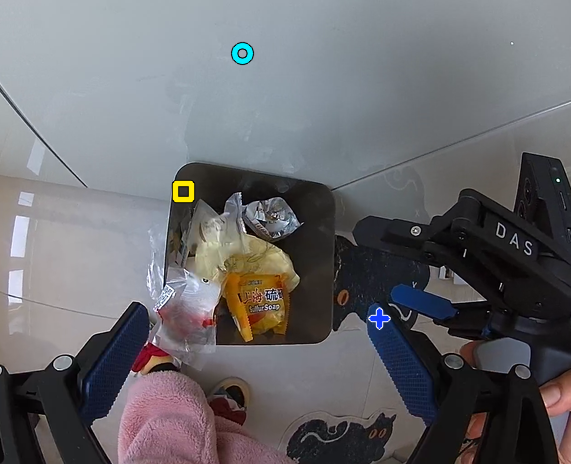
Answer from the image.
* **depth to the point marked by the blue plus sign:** 9.7 cm.
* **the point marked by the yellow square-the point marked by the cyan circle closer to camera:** The point marked by the cyan circle.
